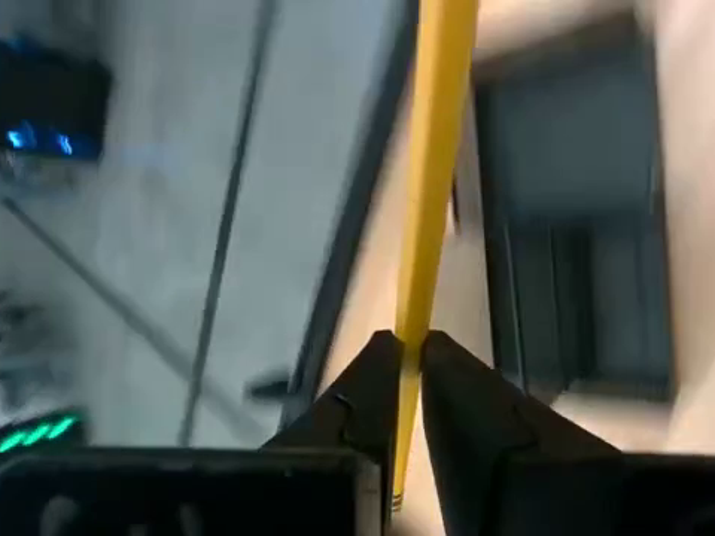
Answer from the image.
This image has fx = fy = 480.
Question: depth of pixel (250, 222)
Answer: About 1.81 meters.

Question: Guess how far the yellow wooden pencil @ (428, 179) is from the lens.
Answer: I'd estimate 0.08 meters.

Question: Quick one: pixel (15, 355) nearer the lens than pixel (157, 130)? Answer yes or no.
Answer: no

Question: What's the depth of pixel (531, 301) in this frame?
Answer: About 0.30 meters from the camera.

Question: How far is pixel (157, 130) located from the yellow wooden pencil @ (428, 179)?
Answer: ~2.40 meters

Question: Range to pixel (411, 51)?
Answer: I'd say 0.34 meters.

